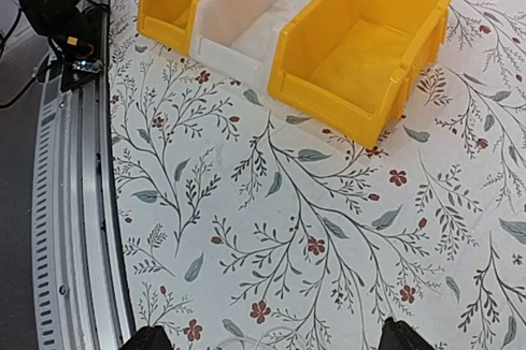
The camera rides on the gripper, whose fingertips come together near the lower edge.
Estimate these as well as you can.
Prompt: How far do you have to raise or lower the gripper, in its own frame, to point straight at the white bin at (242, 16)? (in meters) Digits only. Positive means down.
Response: -0.060

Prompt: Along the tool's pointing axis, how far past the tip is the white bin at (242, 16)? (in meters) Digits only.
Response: 0.407

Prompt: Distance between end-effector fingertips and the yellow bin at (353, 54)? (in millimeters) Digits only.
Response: 355

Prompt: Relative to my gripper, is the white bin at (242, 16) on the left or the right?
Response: left

